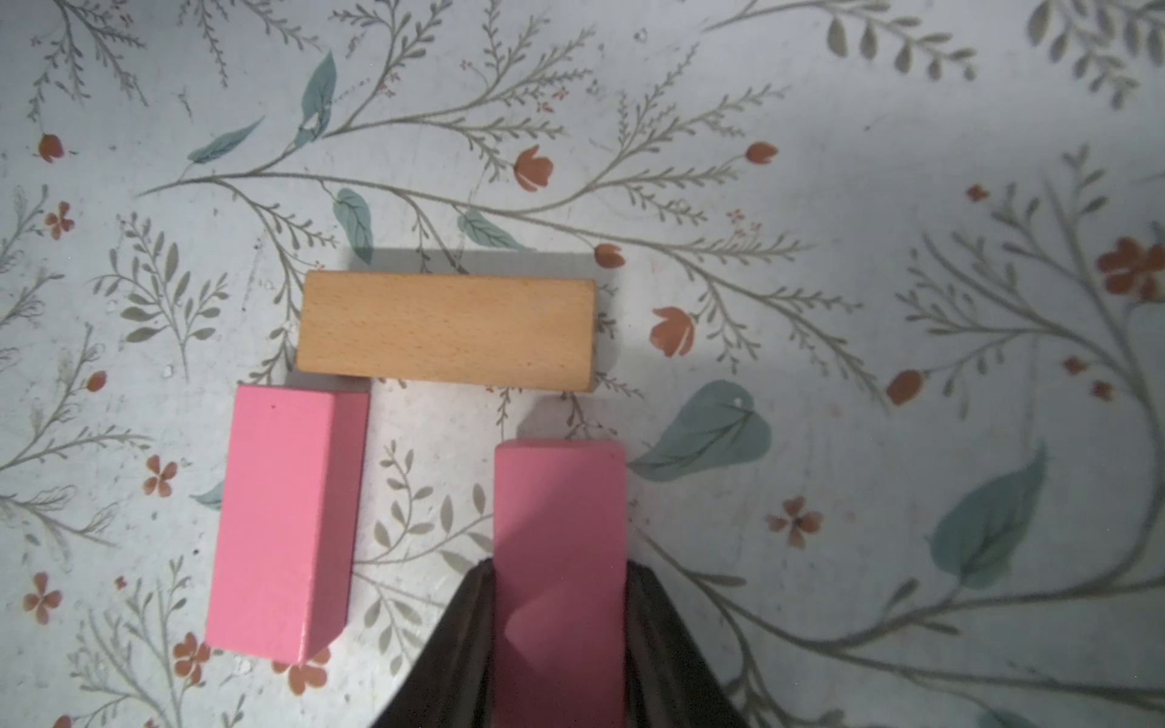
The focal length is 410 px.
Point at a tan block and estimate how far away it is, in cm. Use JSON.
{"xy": [447, 332], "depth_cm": 9.7}
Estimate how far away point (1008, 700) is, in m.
0.085
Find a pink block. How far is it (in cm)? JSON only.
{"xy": [562, 505], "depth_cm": 8.2}
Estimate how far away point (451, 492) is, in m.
0.108
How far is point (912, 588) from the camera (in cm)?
8.9
